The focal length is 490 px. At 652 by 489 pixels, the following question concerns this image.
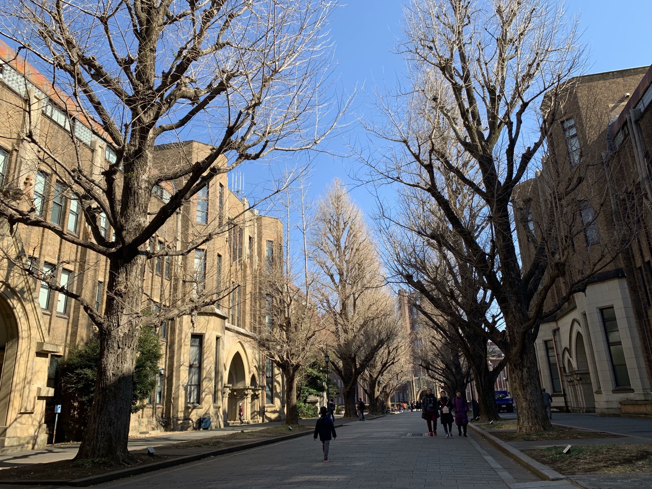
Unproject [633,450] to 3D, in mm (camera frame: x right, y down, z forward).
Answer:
(5074, 3397, 8172)

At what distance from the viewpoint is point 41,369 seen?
16391mm

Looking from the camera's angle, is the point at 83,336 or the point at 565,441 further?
the point at 83,336

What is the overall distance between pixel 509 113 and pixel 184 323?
1993 cm

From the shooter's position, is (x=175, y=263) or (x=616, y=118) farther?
(x=616, y=118)

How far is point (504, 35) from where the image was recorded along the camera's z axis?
44.5 feet

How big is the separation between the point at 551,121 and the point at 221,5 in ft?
29.3

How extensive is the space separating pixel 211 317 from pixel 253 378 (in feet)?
32.1

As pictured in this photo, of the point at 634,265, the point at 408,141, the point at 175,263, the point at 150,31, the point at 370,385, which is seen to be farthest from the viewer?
the point at 370,385

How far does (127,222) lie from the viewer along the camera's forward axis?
33.4 feet

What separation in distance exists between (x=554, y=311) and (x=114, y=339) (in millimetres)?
11498

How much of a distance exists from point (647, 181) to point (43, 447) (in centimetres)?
2276

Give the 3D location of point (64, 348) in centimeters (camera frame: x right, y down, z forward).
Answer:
(-961, 384, 1817)

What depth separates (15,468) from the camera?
916cm

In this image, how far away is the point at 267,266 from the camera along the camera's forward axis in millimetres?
27516

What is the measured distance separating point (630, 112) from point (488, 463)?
53.2 feet

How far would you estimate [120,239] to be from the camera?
32.7 feet

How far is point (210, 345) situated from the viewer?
27.6 m

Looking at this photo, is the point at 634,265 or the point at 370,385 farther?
the point at 370,385

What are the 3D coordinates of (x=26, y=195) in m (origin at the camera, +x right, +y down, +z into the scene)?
(-5.99, -0.99, 9.91)

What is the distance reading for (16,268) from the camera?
15.7 meters

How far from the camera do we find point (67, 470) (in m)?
8.34

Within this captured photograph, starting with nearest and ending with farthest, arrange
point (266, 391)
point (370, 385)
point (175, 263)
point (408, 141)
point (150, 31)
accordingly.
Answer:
point (150, 31), point (408, 141), point (175, 263), point (266, 391), point (370, 385)
